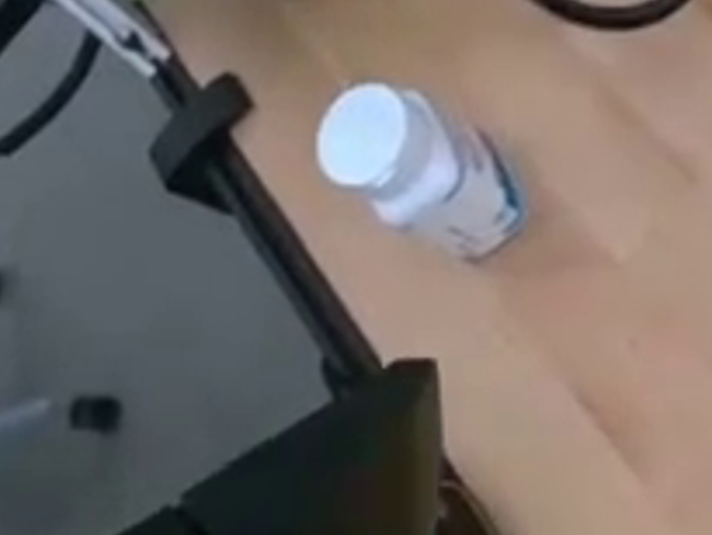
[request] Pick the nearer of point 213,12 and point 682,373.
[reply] point 682,373
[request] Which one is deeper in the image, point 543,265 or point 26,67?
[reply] point 26,67
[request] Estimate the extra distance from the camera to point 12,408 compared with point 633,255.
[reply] 1472 mm
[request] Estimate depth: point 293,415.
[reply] 1562 mm
